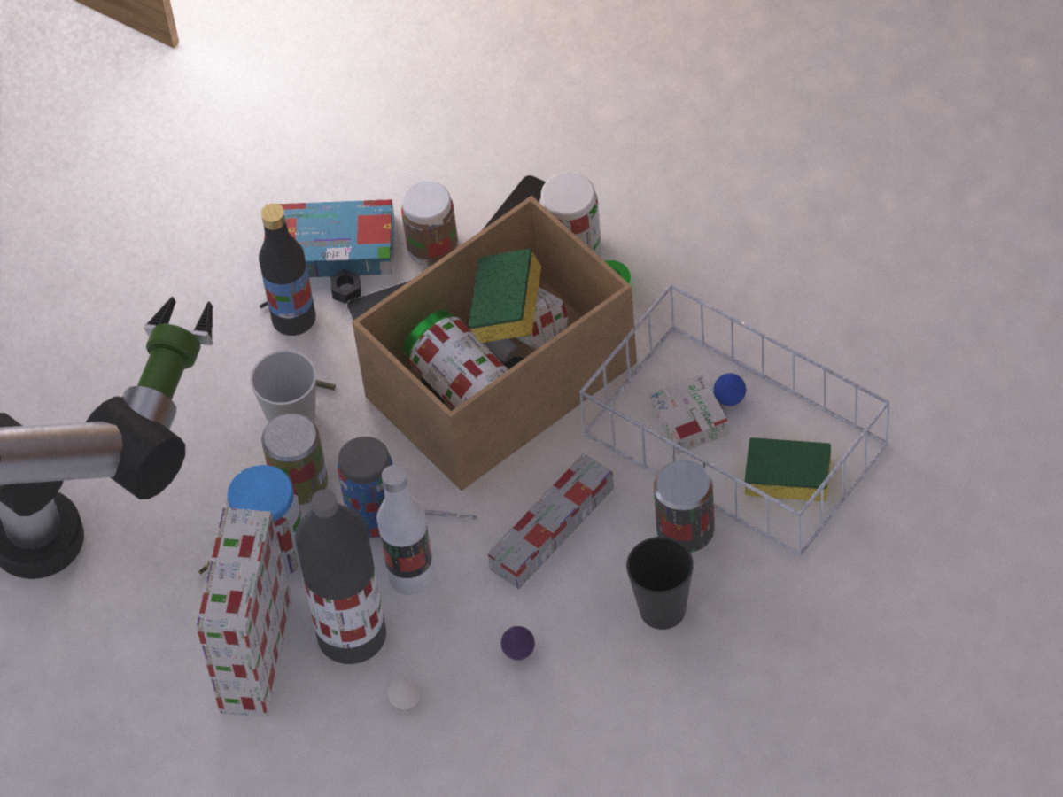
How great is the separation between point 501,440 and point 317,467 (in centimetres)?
24.0

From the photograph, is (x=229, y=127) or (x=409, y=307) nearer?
(x=409, y=307)

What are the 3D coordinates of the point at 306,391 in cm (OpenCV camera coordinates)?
(-29.5, -0.9, 465.3)

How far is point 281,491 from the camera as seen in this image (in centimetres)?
443.4

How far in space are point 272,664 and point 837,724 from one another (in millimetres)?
703

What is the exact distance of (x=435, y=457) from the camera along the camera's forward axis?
4592 millimetres

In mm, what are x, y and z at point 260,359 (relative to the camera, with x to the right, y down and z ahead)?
(-350, -50, 4603)

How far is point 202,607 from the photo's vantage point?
167.81 inches

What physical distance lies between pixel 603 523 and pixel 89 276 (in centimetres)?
81.4

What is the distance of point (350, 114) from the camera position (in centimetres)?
495.6

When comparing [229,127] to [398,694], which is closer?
[398,694]

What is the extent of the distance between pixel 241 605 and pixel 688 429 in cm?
67.0

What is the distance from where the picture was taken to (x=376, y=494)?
4470 mm

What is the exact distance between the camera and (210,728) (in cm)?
441.2

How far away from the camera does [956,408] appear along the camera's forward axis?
461.1cm

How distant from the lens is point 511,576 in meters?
4.485
